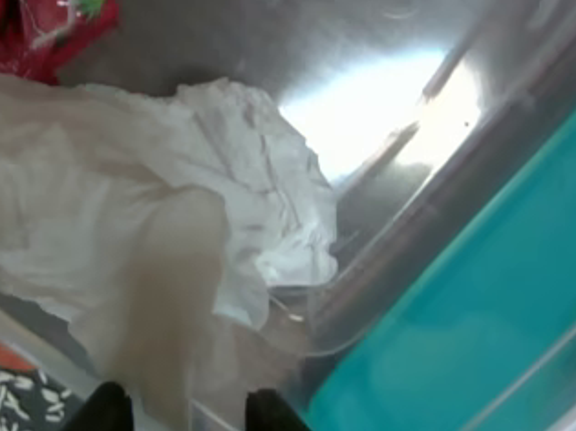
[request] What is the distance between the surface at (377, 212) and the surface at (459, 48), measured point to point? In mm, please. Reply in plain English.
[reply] About 60 mm.
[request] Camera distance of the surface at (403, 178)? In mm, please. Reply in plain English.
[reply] Around 212 mm.
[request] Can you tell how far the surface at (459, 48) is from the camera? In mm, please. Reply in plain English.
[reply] 204 mm or so.
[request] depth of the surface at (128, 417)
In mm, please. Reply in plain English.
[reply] Depth: 89 mm.
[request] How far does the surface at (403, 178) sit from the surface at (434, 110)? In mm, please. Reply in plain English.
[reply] ~25 mm
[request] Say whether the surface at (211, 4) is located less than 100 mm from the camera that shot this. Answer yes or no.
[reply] No.
